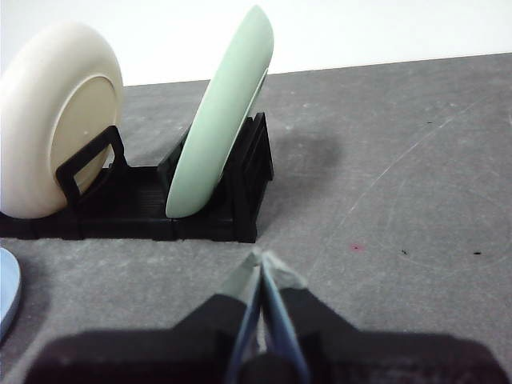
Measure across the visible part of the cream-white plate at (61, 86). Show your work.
True size ≈ 17.1 cm
Opposite edges: (61, 23), (61, 208)
Apparent size = 208 - 23 = 185 px
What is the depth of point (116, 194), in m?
0.419
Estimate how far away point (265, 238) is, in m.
0.333
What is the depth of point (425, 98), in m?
0.538
